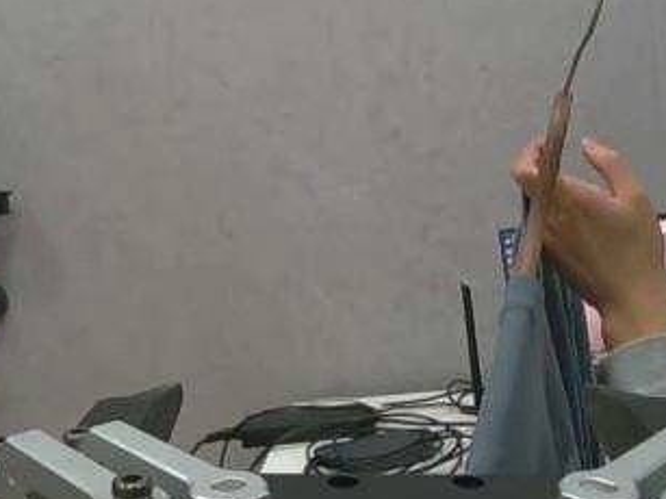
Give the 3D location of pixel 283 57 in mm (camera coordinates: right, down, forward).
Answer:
(-79, -307, 1348)

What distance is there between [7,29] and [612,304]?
115.1 cm

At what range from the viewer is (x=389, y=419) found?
3.735 feet

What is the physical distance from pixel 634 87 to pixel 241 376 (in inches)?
30.41

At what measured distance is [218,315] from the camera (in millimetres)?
1389

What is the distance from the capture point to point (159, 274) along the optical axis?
1.392 meters

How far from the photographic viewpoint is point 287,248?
4.498 feet

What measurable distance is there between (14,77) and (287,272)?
0.553 m

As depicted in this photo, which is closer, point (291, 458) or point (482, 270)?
point (291, 458)

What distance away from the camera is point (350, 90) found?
4.408 feet

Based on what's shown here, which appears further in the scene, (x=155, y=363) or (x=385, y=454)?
(x=155, y=363)

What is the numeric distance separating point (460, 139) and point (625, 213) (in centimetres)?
76.2

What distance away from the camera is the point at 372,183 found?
1.352 m

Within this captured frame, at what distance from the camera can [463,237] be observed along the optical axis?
1.346 metres

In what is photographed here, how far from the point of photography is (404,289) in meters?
1.360

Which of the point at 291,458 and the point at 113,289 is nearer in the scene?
the point at 291,458

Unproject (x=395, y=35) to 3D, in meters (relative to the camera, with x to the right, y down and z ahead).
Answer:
(0.100, -0.339, 1.331)
